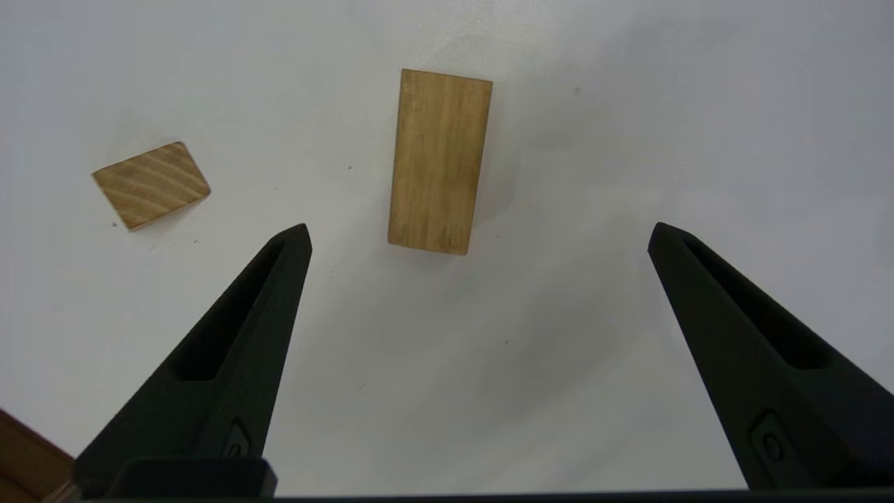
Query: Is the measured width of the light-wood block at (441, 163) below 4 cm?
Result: yes
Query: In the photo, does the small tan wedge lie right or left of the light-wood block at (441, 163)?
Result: left
